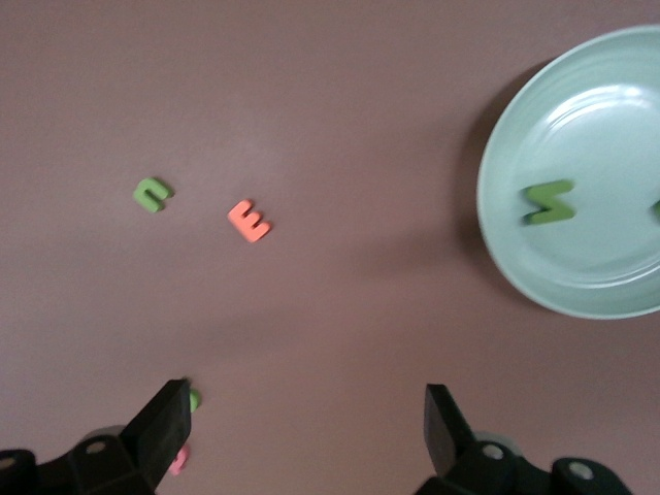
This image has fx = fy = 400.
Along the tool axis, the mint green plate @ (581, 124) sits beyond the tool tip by 137 mm.
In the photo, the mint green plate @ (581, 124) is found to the right of the gripper.
